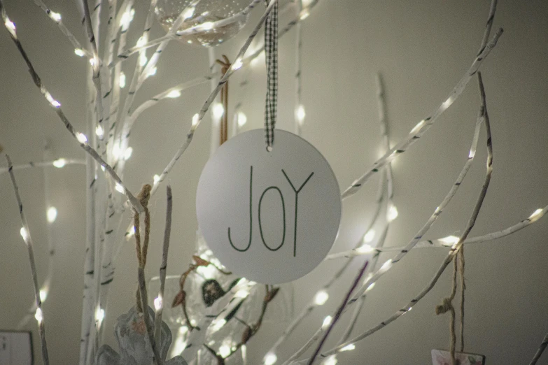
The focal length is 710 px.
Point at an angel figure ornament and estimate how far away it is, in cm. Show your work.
Pixel: (136, 342)
Edges: (99, 349), (171, 341)
Size in the image = √((171 − 99)² + (349 − 341)²) = 72 px
True size ≈ 4.7 cm
Distance from the camera = focal length × true size ÷ size in the image = 710 × 4.7 ÷ 72 = 46.3 cm
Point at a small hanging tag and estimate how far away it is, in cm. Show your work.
Pixel: (269, 206)
Edges: (242, 133), (294, 279)
Size in the image = √((294 − 242)² + (279 − 133)²) = 155 px
True size ≈ 9.5 cm
Distance from the camera = focal length × true size ÷ size in the image = 710 × 9.5 ÷ 155 = 43.5 cm
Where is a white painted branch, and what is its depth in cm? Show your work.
Pixel: (425, 122)
Edges: (343, 198), (502, 29)
Size in the image = √((502 − 343)² + (198 − 29)²) = 232 px
True size ≈ 14.6 cm
Distance from the camera = focal length × true size ÷ size in the image = 710 × 14.6 ÷ 232 = 44.7 cm
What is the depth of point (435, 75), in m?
0.57
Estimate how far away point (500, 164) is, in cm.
55.3
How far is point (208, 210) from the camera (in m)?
0.44
